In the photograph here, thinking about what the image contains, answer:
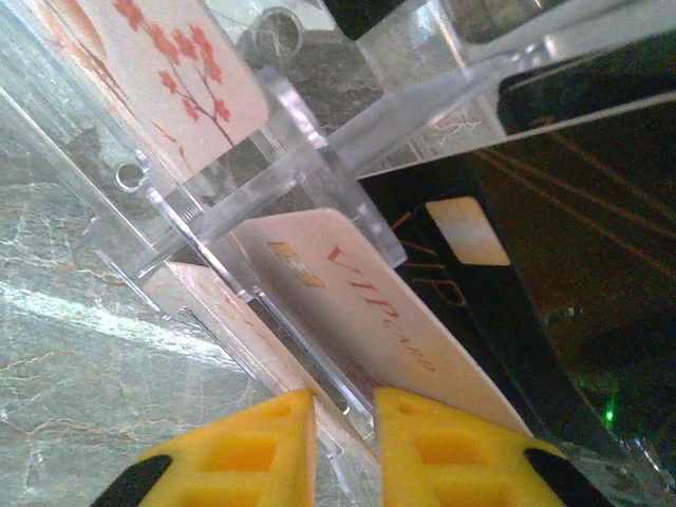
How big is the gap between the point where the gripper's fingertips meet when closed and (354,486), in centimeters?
8.5

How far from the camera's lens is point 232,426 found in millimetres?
73

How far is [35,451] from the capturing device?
0.438 ft

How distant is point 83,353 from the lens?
125 millimetres

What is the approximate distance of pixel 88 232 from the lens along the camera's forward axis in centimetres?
11.3

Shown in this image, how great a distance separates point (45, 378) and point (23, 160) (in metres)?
0.067

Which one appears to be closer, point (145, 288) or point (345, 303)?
point (345, 303)

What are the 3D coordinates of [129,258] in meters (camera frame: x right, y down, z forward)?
(-0.061, 0.002, 0.117)

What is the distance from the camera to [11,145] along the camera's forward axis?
0.104 meters

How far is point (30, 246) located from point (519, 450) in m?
0.128

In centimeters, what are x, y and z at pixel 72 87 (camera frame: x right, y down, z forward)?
(-6.7, -4.1, 10.2)

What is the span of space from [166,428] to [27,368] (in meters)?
0.046

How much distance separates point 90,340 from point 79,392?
19 mm

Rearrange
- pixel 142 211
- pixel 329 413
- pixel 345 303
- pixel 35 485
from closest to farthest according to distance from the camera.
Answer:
pixel 345 303, pixel 329 413, pixel 142 211, pixel 35 485

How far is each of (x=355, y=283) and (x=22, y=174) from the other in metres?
0.099

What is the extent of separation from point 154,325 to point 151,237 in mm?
29

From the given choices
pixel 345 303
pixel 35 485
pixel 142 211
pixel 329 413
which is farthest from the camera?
pixel 35 485

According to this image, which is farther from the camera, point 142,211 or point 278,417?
point 142,211

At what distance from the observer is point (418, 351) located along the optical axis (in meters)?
0.067

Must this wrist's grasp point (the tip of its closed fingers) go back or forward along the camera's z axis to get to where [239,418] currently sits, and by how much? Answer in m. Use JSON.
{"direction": "back", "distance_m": 0.017}

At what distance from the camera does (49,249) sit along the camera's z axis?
4.46 inches

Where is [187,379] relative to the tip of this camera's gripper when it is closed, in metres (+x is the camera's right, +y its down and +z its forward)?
(-0.050, 0.007, 0.039)

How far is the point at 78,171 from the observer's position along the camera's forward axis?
4.25 inches

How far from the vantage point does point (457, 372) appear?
6.5 centimetres

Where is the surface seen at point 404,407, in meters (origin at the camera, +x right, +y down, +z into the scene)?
(0.012, 0.030, 0.080)

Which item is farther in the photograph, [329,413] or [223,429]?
[329,413]

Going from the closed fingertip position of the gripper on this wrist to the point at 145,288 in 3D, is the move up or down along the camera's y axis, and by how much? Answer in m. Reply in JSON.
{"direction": "up", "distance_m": 0.024}
